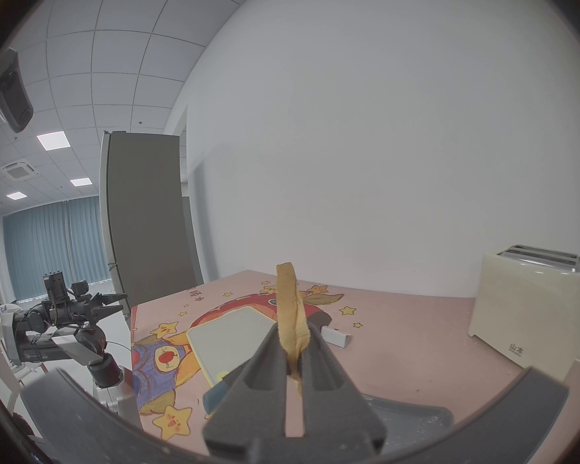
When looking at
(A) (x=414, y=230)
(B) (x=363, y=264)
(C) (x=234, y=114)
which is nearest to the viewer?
(A) (x=414, y=230)

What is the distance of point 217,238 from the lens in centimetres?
112.6

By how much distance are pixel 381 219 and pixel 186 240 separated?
110.5 cm

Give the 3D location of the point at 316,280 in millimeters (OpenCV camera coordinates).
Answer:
(97, 180, 614)

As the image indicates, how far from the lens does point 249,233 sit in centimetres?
85.9

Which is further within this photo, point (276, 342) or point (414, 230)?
point (414, 230)

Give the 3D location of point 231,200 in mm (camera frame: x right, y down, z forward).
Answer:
(-332, -181, 939)

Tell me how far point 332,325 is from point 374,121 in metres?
0.548

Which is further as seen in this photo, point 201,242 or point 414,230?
point 201,242

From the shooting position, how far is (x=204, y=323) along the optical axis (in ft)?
1.324

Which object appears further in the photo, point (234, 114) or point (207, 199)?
point (207, 199)

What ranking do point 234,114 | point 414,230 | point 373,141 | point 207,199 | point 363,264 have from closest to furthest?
point 414,230 → point 373,141 → point 363,264 → point 234,114 → point 207,199

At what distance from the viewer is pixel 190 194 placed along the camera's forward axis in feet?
4.643

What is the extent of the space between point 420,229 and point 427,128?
0.264 m

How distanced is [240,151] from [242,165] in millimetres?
85

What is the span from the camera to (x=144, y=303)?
541 millimetres

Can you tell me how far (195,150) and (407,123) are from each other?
59.40 inches

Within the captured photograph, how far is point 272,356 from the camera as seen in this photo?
6.2 centimetres

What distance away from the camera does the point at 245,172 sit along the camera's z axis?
82.6cm

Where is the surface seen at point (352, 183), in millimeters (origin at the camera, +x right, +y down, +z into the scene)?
(185, -144, 480)

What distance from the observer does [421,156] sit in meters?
0.340

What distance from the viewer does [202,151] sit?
1.167 metres

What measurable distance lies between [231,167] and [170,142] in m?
0.523
